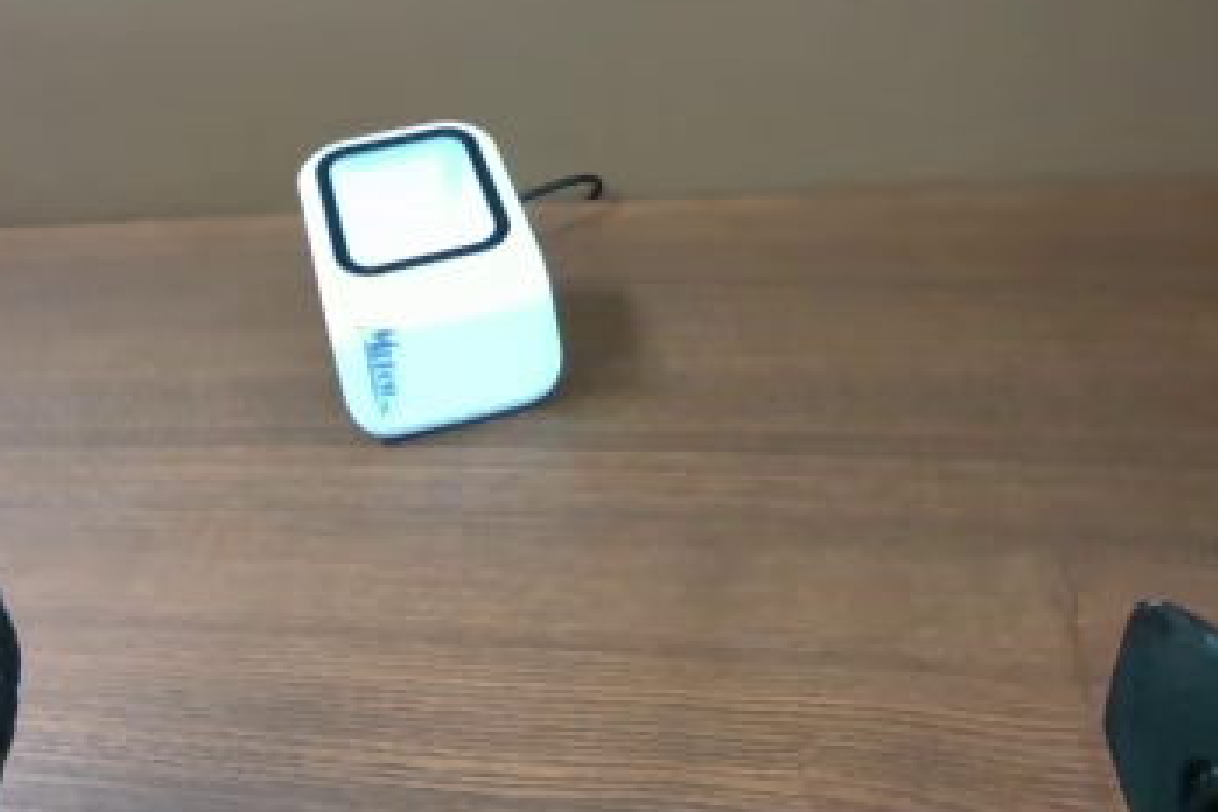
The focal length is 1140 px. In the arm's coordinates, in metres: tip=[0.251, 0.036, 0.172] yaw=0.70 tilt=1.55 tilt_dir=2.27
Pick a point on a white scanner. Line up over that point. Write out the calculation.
White scanner: at (421, 239)
Where the gripper would land: below the picture
Gap right in the picture ≈ -0.071 m
Gap up in the picture ≈ 0.345 m
Picture right, in the arm's axes = (cos(yaw), sin(yaw)) = (cos(0.70), sin(0.70)) = (0.765, 0.644)
Picture up, in the arm's axes = (-sin(yaw), cos(yaw)) = (-0.644, 0.765)
Move = gap right × picture right + gap up × picture up = -0.071 × (0.765, 0.644) + 0.345 × (-0.644, 0.765) = (-0.276, 0.218) m
Goal = tip + move = (0.251, 0.036) + (-0.276, 0.218) = (-0.025, 0.254) m
Length of the move = √((-0.276)² + 0.218²) = 0.352 m
Lined up before moving (within 0.02 m)? 0.352 ≥ 0.02, so no
